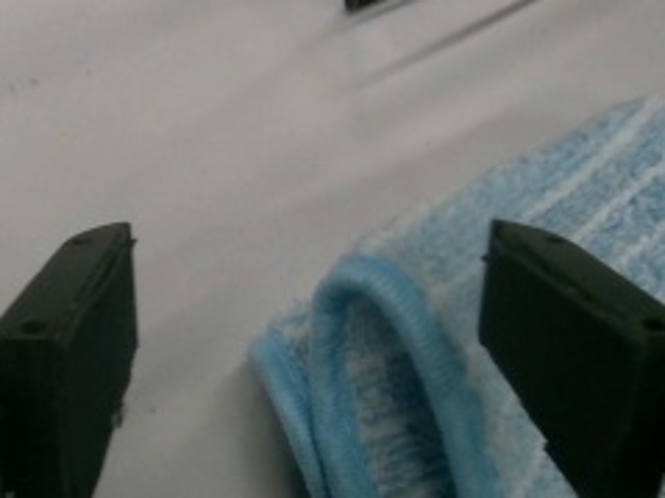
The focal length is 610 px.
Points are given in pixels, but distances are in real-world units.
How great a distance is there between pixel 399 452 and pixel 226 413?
41mm

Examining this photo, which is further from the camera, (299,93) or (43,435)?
(299,93)

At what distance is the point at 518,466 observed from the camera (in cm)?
11.9

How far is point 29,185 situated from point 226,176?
0.051 m

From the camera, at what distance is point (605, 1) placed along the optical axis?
240 millimetres

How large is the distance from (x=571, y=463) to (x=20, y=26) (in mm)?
167

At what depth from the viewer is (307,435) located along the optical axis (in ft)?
0.424

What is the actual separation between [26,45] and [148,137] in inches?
1.75

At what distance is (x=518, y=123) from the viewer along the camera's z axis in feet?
0.657

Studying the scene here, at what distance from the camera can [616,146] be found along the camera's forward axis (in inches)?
8.22

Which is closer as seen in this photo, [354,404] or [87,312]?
[87,312]

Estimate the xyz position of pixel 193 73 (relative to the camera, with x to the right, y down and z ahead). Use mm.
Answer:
(-40, -51, 170)

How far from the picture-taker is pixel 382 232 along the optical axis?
0.542 ft

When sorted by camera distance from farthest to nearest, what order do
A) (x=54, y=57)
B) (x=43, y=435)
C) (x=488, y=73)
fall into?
(x=488, y=73)
(x=54, y=57)
(x=43, y=435)

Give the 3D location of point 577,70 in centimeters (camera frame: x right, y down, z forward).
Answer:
(8.3, -6.1, 21.9)

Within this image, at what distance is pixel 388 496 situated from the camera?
0.122 metres

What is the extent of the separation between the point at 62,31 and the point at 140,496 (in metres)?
0.126

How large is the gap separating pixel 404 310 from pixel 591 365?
0.034m

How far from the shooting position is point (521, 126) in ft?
0.656

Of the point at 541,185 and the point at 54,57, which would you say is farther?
the point at 541,185

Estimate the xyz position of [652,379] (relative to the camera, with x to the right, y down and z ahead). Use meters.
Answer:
(0.035, 0.014, 0.073)

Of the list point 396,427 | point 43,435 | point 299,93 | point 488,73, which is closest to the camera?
point 43,435

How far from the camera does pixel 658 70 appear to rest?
9.12 inches
